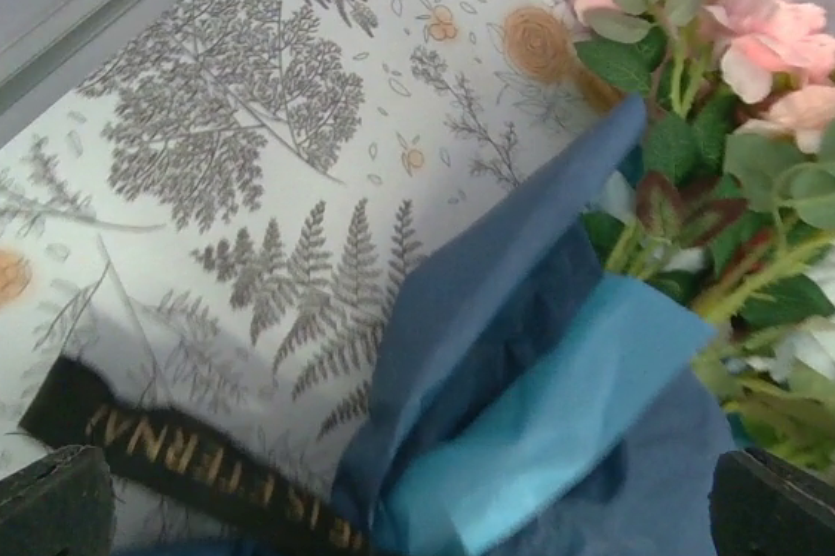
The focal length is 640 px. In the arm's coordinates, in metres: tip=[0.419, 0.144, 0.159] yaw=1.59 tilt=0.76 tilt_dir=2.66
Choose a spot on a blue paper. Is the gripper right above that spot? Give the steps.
Blue paper: pixel (488, 481)
Where the gripper would land: (244, 428)
Offset right in the picture ≈ 0.056 m
Offset up in the picture ≈ -0.012 m
Picture right, in the arm's axes = (cos(yaw), sin(yaw)) = (cos(1.59), sin(1.59)) = (-0.019, 1.000)
Picture up, in the arm's axes = (-sin(yaw), cos(yaw)) = (-1.000, -0.019)
Move = offset right × picture right + offset up × picture up = 0.056 × (-0.019, 1.000) + (-0.012) × (-1.000, -0.019) = (0.011, 0.056) m
Target = tip + move = (0.419, 0.144) + (0.011, 0.056) = (0.430, 0.200) m
Distance to move = √(0.011² + 0.056²) = 0.057 m
Lined up (within 0.02 m)? 0.057 ≥ 0.02, so no
